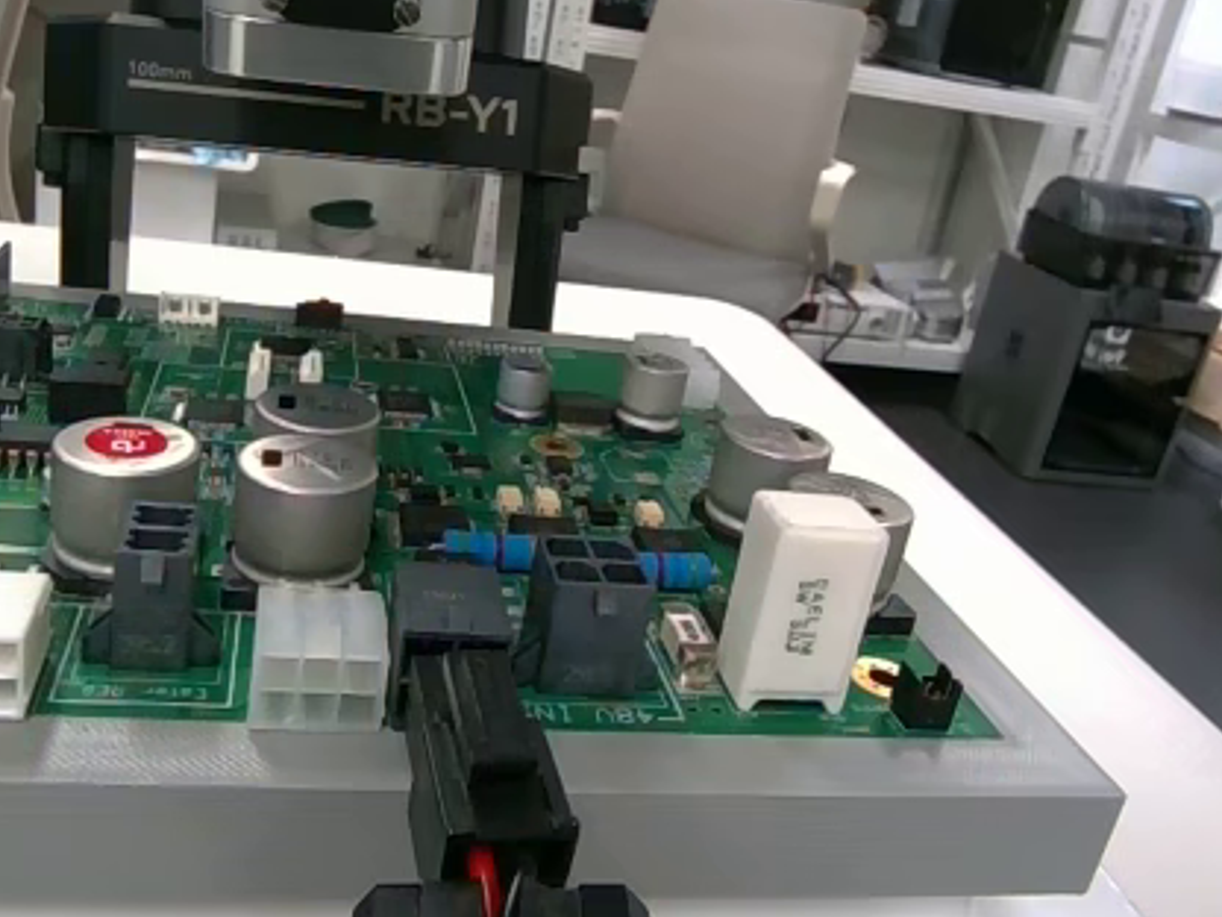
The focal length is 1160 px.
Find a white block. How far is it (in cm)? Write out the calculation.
Location: (803, 592)
Opposite edges: (779, 697), (826, 497)
Span in pixels = sqrt((826 - 779)**2 + (697 - 497)**2) = 205 px
Actual span ~ 2.5 cm
Distance from the camera = focal length * actual span / span in pixels = 1160 * 2.5 / 205 = 14.1 cm
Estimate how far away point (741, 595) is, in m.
0.141
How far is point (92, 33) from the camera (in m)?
0.222
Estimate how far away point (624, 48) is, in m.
2.464
